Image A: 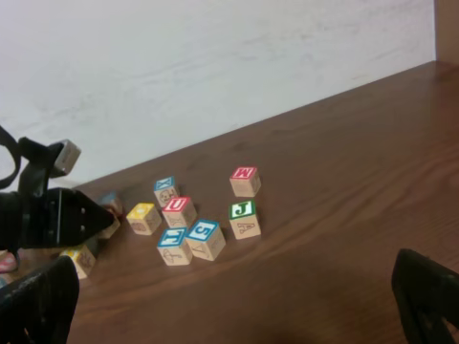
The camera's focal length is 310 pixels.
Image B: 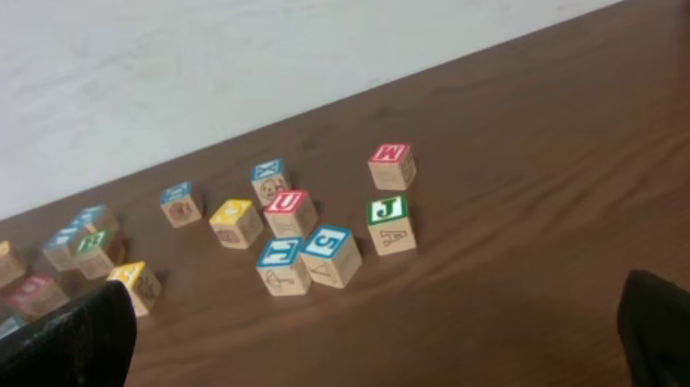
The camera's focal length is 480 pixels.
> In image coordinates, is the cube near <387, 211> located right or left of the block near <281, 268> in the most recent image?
Right
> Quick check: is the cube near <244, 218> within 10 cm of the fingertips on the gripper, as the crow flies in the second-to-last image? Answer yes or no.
No
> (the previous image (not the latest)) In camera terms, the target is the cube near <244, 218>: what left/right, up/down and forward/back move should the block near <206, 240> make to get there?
Right 4.1 cm, then up 2.1 cm, then forward 1.7 cm
